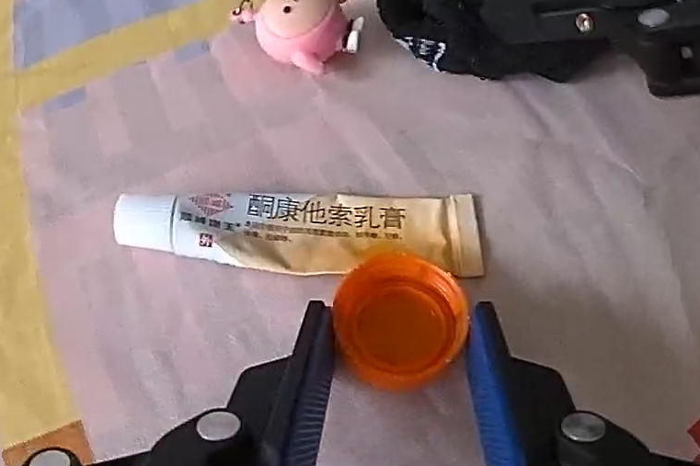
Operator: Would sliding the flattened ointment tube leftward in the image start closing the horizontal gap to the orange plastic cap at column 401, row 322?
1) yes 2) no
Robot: 2
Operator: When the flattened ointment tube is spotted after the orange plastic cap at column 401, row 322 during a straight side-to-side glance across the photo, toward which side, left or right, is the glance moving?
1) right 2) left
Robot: 2
